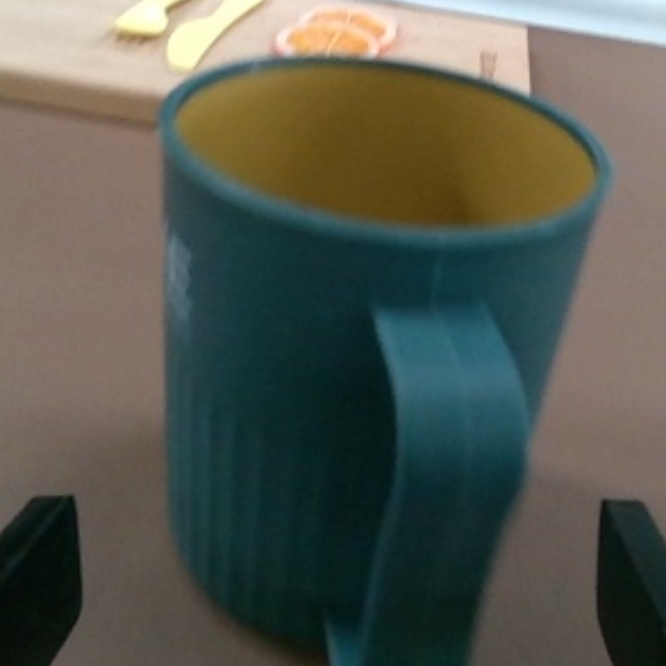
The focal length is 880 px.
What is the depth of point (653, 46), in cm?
66.8
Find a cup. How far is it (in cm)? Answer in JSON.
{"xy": [319, 344], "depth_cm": 13.5}
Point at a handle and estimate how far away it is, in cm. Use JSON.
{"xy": [439, 514], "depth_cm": 12.4}
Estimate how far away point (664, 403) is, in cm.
25.7
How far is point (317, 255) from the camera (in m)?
0.128
